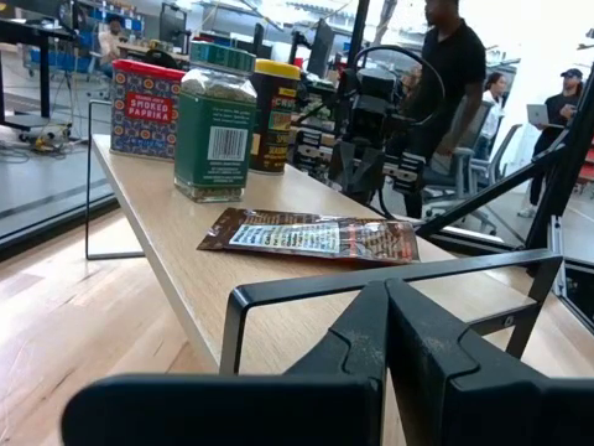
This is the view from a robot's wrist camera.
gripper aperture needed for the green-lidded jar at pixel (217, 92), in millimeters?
My estimate is 55 millimeters.
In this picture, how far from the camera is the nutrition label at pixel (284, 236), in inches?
Looks like 9.3 inches.
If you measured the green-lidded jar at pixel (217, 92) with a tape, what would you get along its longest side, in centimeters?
I make the green-lidded jar at pixel (217, 92) about 10.6 centimeters.
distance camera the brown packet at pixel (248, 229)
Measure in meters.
Estimated at 0.241 meters.
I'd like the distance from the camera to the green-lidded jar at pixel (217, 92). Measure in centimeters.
Around 27.1 centimeters.
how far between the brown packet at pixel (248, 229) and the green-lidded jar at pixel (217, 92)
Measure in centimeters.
~10.2 centimeters
